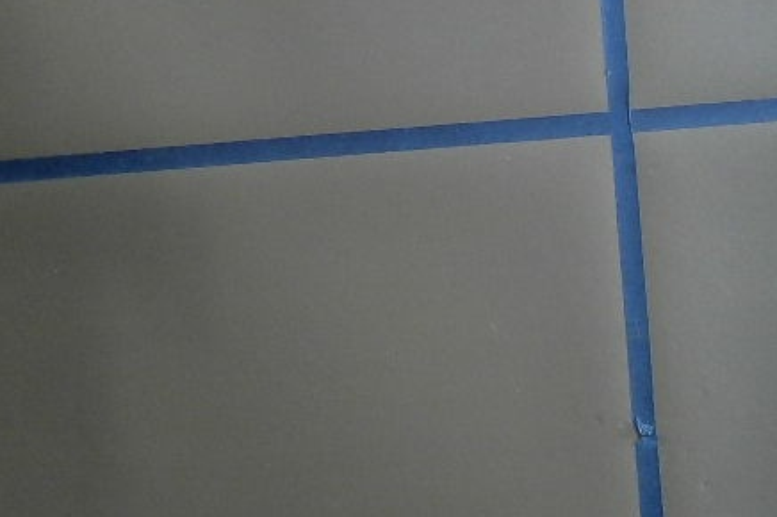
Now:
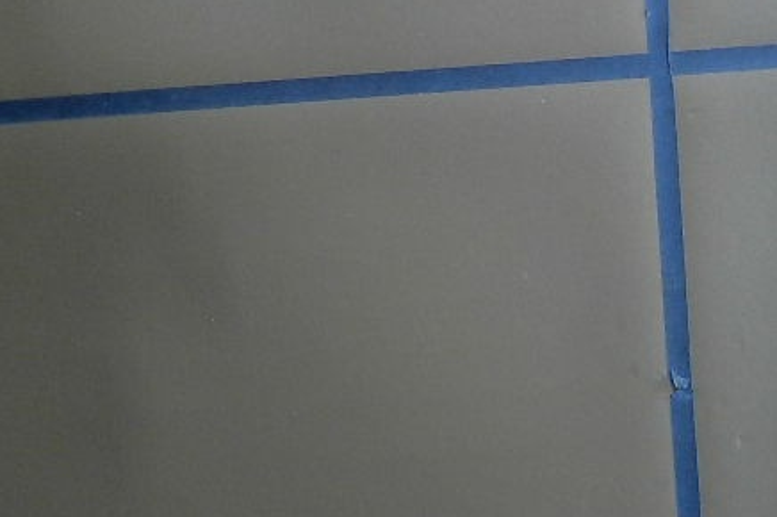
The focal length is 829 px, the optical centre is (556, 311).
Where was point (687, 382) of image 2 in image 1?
[651, 429]
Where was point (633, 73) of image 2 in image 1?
[595, 131]
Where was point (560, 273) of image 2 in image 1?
[527, 324]
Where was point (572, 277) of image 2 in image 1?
[539, 327]
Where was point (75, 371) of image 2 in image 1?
[53, 425]
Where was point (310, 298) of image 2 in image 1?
[283, 351]
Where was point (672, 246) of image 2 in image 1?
[635, 297]
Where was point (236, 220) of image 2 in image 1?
[210, 275]
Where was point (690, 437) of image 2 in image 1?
[655, 482]
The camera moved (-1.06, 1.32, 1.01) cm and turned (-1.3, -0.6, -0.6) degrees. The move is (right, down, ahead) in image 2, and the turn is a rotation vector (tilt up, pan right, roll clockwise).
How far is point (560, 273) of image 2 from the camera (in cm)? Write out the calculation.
Match in image 1: (527, 324)
Lens distortion: small
Without the rotation = (527, 324) rotated by (1.3, 0.6, 0.6) degrees = (536, 305)
Shift in y = 305 - 273 = 32 px
Pixels from centre = 305 - 311 = -6 px
Depth = (focal length · move down - pixels from centre · move ahead) / shift = (829 · 1.32 - (-6) · 1.01) / 32 = (1094.28 - (-6.06)) / 32 = 1100.34 / 32 = 34.4 cm
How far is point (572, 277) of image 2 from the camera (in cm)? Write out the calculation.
Match in image 1: (539, 327)
Lens distortion: small
Without the rotation = (539, 327) rotated by (1.3, 0.6, 0.6) degrees = (548, 308)
Shift in y = 308 - 277 = 31 px
Pixels from centre = 308 - 311 = -3 px
Depth = (focal length · move down - pixels from centre · move ahead) / shift = (829 · 1.32 - (-3) · 1.01) / 31 = (1094.28 - (-3.03)) / 31 = 1097.31 / 31 = 35.4 cm
